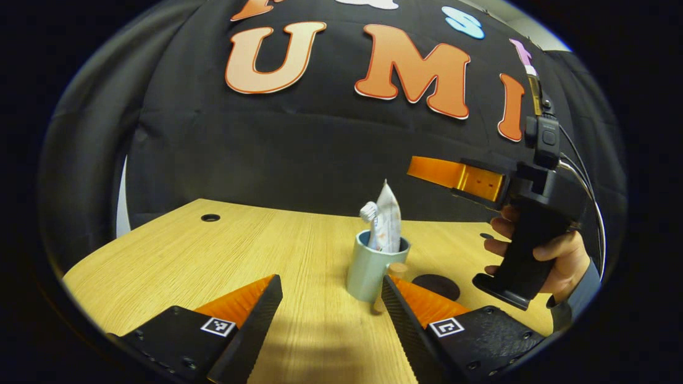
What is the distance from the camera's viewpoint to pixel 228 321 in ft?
0.21

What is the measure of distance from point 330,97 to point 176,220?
59.4 cm

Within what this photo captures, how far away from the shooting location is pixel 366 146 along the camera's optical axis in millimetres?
565

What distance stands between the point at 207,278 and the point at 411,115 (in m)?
0.68

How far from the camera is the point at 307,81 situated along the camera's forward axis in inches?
18.77

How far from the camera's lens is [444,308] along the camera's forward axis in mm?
85

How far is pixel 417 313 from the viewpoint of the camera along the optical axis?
8.6 centimetres

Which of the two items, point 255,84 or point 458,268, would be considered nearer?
point 458,268

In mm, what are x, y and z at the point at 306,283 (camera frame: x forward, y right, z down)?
(296, -57, 174)

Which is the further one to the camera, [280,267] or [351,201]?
[351,201]

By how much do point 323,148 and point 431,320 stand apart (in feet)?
1.77

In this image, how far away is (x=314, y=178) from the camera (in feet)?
1.95

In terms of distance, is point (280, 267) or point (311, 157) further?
point (311, 157)

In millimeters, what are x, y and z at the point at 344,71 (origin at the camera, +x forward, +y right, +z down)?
(469, 12, -391)

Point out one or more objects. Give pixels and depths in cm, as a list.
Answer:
- dark round coaster (436, 285): 30.3 cm
- toothbrush (368, 214): 24.3 cm
- cup (370, 268): 25.1 cm
- wooden bench (246, 256): 33.9 cm

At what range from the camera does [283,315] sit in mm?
212

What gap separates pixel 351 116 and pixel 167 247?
60.3 centimetres

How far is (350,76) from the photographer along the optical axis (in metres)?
0.48
